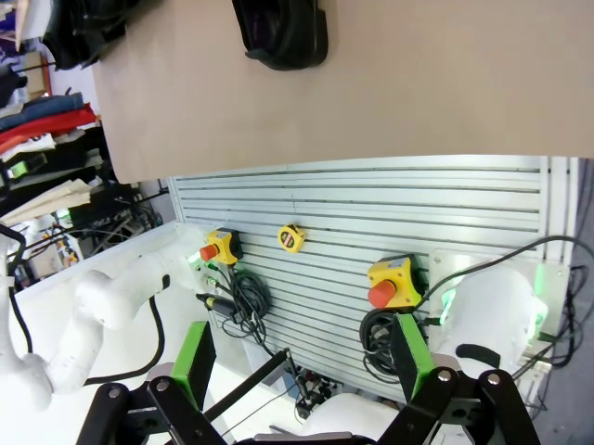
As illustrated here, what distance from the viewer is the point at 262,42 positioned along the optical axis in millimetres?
362

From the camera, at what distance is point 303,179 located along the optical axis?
2.206ft

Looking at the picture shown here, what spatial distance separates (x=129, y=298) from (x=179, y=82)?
0.52 m

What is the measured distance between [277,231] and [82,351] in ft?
1.85

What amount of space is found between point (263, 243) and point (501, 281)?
0.56 meters

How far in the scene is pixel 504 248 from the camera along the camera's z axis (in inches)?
17.96

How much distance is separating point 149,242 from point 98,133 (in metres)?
0.75

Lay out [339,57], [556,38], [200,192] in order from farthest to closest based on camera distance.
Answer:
[200,192] → [339,57] → [556,38]

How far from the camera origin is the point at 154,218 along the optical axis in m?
3.13

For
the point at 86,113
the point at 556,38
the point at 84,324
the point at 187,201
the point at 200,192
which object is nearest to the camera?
the point at 556,38

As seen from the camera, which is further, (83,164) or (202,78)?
(83,164)

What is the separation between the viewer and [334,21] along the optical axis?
35.9 centimetres

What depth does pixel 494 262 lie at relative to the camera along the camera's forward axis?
1.467 ft

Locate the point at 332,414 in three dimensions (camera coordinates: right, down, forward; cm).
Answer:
(7.9, 41.0, 65.6)

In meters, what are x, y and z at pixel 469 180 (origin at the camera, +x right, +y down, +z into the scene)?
(0.261, -0.072, 0.461)

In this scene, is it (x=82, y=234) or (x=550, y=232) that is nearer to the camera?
(x=550, y=232)

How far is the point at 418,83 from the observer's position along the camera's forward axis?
1.088 ft

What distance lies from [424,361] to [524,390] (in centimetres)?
61.0

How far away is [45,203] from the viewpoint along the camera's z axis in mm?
1423

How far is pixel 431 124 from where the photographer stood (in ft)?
1.12

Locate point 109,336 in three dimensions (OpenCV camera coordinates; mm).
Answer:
(-1066, 625, 1650)

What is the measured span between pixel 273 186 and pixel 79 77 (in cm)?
440.5

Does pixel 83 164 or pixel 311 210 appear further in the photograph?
pixel 83 164
